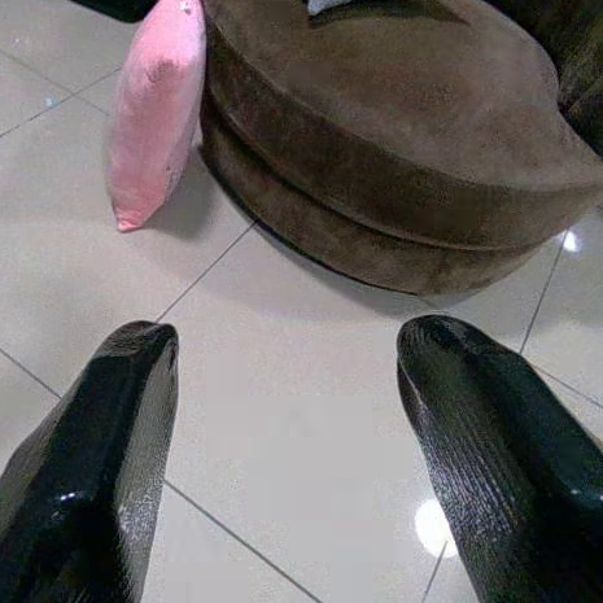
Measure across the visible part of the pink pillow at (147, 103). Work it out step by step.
Actual size ~ 13.0 cm
Edge pixels: (117, 99), (197, 112)
Size in pixels = sqrt((197 - 117)**2 + (112 - 99)**2) = 81 px
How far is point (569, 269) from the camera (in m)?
1.094
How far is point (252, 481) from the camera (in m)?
0.760
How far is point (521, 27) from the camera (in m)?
0.941
